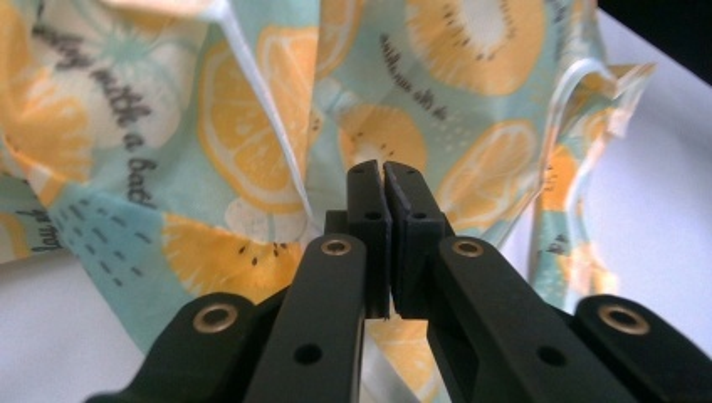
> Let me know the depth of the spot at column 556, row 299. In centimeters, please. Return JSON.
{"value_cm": 14.4}
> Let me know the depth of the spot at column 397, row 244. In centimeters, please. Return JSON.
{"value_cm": 8.7}
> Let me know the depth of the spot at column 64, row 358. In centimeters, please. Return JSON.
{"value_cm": 9.6}
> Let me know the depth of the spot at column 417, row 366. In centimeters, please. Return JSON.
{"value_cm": 11.8}
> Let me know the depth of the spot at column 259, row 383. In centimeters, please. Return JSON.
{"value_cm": 4.7}
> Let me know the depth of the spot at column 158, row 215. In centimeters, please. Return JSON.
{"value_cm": 7.4}
